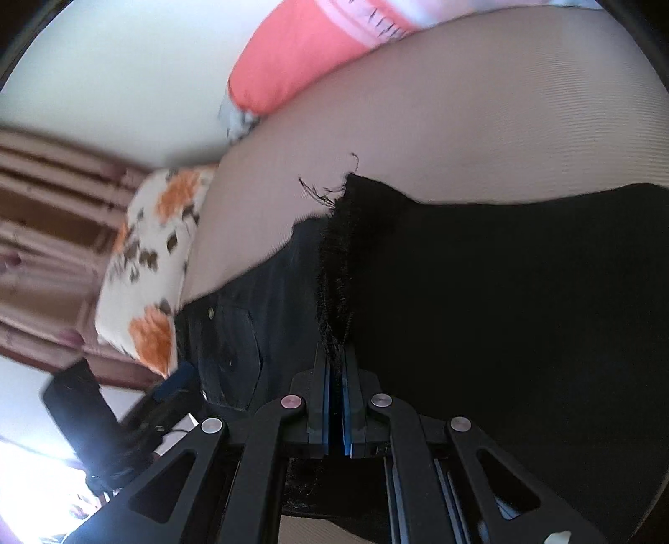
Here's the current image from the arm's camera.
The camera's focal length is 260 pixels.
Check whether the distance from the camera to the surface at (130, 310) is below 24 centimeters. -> Nope.
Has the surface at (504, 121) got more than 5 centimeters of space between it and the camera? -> Yep.
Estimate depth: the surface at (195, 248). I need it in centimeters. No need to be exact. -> It's 55 centimeters away.
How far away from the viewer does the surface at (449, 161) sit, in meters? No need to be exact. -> Its depth is about 0.15 meters.
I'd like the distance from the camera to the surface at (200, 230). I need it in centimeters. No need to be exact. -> 56 centimeters or so.
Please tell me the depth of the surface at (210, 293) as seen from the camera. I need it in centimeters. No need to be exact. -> I'd say 33 centimeters.
